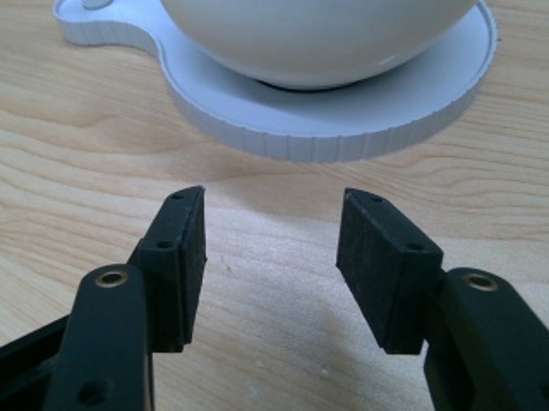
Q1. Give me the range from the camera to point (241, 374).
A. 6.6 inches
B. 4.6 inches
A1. B

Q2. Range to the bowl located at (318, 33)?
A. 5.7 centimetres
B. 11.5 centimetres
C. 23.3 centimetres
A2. B

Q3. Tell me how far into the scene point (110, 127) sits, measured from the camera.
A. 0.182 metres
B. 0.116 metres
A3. A

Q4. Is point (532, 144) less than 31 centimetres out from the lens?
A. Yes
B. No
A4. A

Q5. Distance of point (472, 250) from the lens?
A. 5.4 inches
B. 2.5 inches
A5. A

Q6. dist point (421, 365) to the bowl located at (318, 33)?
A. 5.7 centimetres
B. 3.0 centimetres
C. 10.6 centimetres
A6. C

